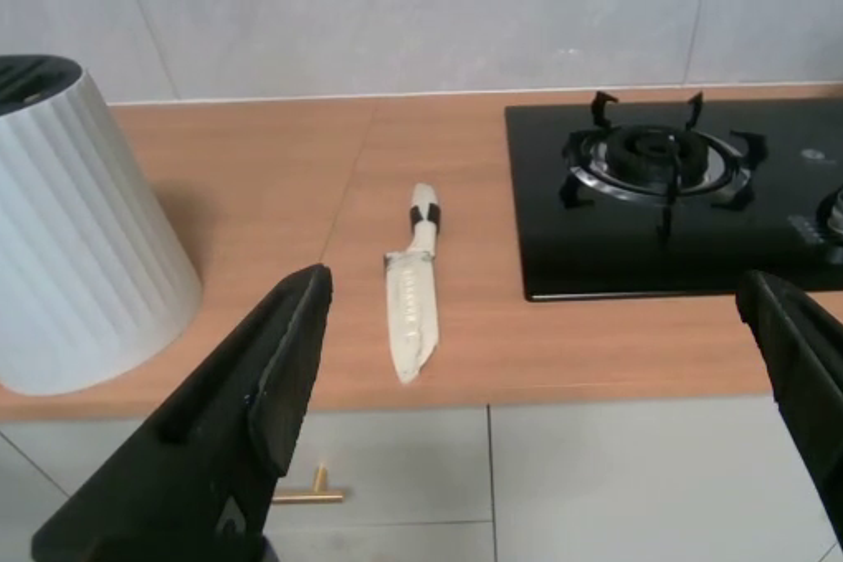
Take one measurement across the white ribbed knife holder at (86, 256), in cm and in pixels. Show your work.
True size ~ 21.9 cm
Opposite edges: (86, 73), (86, 385)
Size in the image = 385 - 73 = 312 px
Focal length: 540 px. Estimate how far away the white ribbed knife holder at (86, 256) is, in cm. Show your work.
Depth = focal length * true size / size in the image = 540 * 21.9 / 312 = 37.9 cm
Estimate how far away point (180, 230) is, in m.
0.564
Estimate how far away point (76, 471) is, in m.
0.461
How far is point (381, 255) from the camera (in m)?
0.530
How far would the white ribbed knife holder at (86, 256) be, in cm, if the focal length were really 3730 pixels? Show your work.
Depth = focal length * true size / size in the image = 3730 * 21.9 / 312 = 261.8 cm
